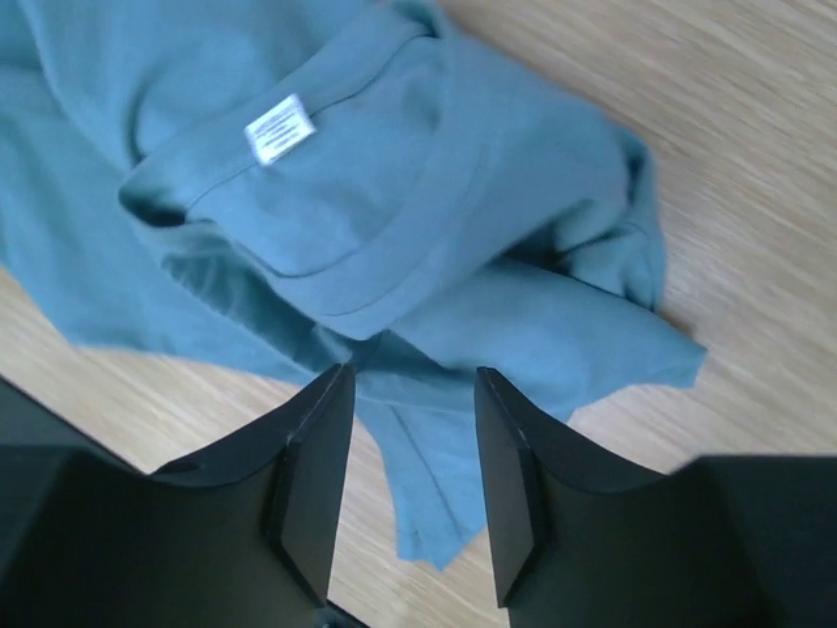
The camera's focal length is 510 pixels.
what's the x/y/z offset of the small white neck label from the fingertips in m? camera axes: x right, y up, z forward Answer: (-0.054, 0.095, 0.063)
